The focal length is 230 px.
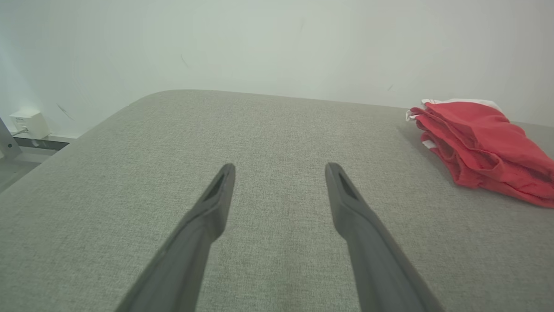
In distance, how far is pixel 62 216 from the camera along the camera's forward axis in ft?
0.673

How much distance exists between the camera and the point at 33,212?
0.685 ft

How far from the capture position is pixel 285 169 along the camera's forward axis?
0.262 m

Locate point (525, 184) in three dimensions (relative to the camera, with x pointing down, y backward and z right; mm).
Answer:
(30, -227, 269)

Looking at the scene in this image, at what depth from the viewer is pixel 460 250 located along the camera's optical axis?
0.634 ft

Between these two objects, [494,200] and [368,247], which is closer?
[368,247]

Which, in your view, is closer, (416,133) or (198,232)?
(198,232)

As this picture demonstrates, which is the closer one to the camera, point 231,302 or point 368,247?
point 368,247

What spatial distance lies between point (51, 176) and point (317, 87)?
591mm

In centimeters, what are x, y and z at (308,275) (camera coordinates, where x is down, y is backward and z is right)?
(9.5, -17.5, 2.6)

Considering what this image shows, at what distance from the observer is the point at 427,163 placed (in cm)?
28.3

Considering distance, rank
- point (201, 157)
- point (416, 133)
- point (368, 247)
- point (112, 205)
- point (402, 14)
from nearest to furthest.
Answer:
point (368, 247) < point (112, 205) < point (201, 157) < point (416, 133) < point (402, 14)

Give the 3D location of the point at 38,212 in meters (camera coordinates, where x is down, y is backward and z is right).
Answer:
(0.055, -0.209, -0.234)

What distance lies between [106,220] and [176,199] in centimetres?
6.4

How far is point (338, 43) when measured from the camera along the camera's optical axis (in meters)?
0.587

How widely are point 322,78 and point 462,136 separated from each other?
17.06 inches

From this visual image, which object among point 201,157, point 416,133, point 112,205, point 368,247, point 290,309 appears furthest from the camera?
point 416,133

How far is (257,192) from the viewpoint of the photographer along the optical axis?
23.4 cm

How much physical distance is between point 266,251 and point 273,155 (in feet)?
0.412

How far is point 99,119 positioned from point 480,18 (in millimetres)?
1143

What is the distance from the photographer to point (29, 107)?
0.752 metres

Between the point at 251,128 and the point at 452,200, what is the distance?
0.264m

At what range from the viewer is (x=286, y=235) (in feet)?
0.652
